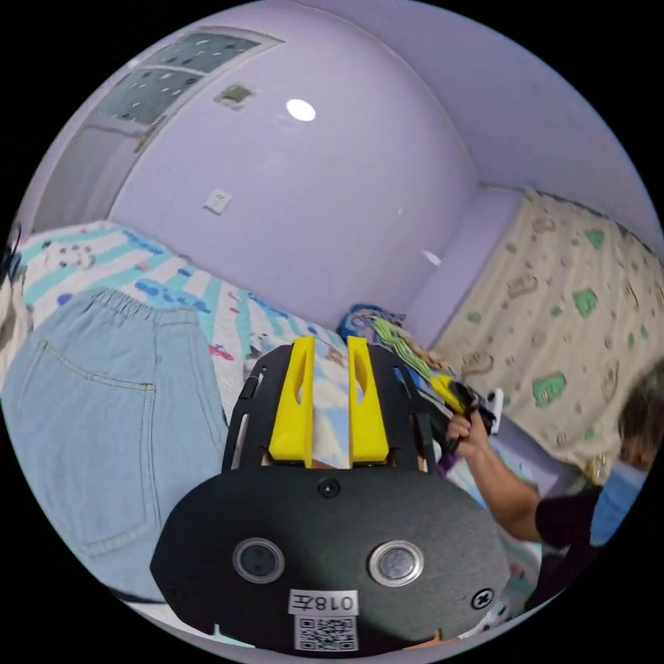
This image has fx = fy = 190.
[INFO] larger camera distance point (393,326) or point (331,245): point (393,326)
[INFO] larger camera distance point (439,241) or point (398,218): point (439,241)
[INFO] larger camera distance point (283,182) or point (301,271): point (301,271)
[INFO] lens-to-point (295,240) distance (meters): 1.2
